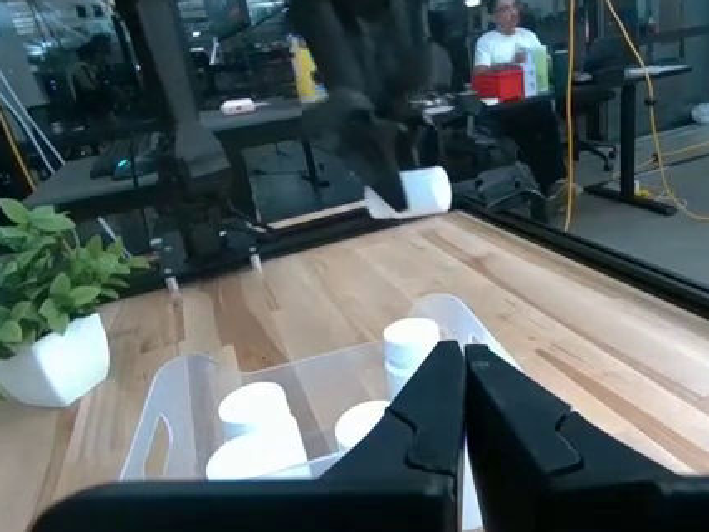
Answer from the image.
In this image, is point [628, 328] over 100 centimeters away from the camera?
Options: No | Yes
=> No
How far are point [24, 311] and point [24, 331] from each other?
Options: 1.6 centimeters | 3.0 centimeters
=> 1.6 centimeters
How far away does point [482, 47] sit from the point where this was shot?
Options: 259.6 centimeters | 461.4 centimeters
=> 259.6 centimeters
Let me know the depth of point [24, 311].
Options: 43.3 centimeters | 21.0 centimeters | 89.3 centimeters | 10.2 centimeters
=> 43.3 centimeters
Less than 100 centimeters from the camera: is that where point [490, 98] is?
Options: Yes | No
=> No
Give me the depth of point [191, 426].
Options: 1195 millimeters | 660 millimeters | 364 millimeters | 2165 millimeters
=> 364 millimeters
